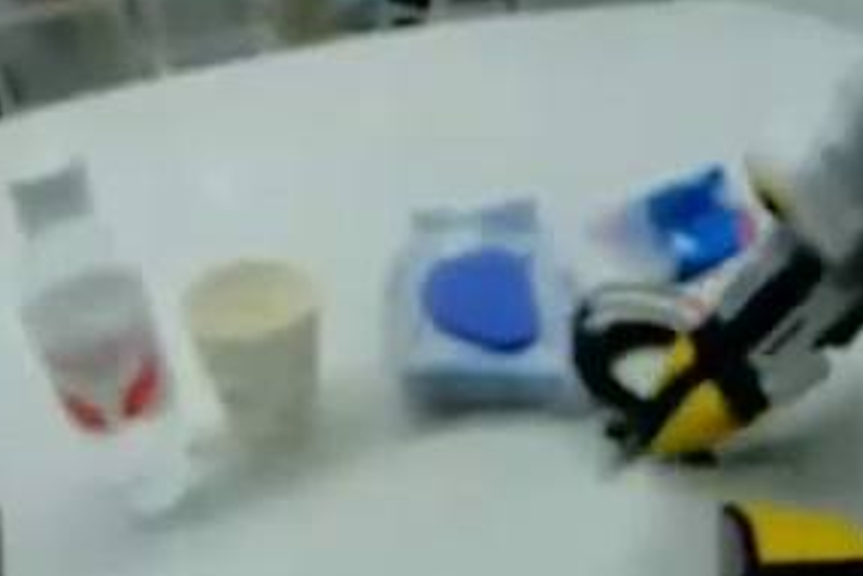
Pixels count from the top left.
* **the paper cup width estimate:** 56 mm.
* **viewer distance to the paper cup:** 307 mm.
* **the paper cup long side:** 99 mm.
